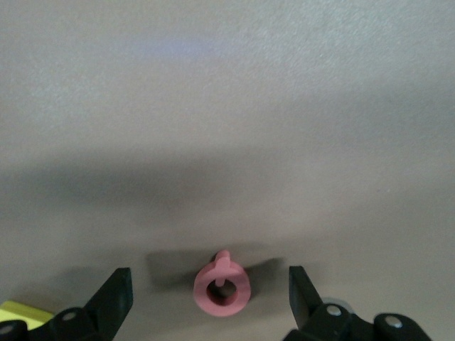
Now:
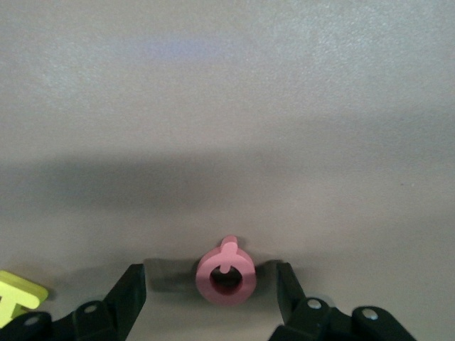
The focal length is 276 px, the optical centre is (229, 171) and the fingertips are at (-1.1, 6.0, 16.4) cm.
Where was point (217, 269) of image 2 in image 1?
[213, 283]
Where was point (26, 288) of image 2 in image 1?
[30, 314]
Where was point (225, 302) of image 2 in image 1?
[222, 313]
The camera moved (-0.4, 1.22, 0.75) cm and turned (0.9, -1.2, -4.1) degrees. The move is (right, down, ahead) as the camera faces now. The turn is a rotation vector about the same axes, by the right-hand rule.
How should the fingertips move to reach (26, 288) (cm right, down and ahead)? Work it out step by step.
Same point in image 1: (30, 314)
Lens distortion: small
Corrected for the turn = (30, 314) rotated by (-0.9, 1.2, 4.1) degrees = (27, 303)
Shift in y = 303 − 288 = 15 px
Pixels from centre = 303 − 171 = 132 px
Depth = (focal length × move down − pixels from centre × move ahead) ÷ shift = (276 × 1.22 − 132 × 0.75) ÷ 15 = (336.72 − 99) ÷ 15 = 237.72 ÷ 15 = 15.8 cm
Right of the camera = (x − centre x) × depth ÷ focal length = (26 − 229) × 15.8 ÷ 276 = -11.6 cm
Down from the camera = (y − centre y) × depth ÷ focal length = (288 − 171) × 15.8 ÷ 276 = 6.7 cm
From the fingertips = (right, down, depth) − fingertips = (-11.6, 6.7, 15.8) − (-1.1, 6.0, 16.4) = (-10.5, 0.7, -0.6) cm
Between the fingers? no
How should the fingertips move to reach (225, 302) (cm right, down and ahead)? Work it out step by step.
Same point in image 1: (222, 313)
Lens distortion: small
Corrected for the turn = (222, 313) rotated by (-0.9, 1.2, 4.1) degrees = (217, 318)
Shift in y = 318 − 302 = 16 px
Pixels from centre = 318 − 171 = 147 px
Depth = (focal length × move down − pixels from centre × move ahead) ÷ shift = (276 × 1.22 − 147 × 0.75) ÷ 16 = (336.72 − 110.25) ÷ 16 = 226.47 ÷ 16 = 14.2 cm
Right of the camera = (x − centre x) × depth ÷ focal length = (225 − 229) × 14.2 ÷ 276 = -0.2 cm
Down from the camera = (y − centre y) × depth ÷ focal length = (302 − 171) × 14.2 ÷ 276 = 6.7 cm
From the fingertips = (right, down, depth) − fingertips = (-0.2, 6.7, 14.2) − (-1.1, 6.0, 16.4) = (0.9, 0.7, -2.2) cm
Between the fingers? yes
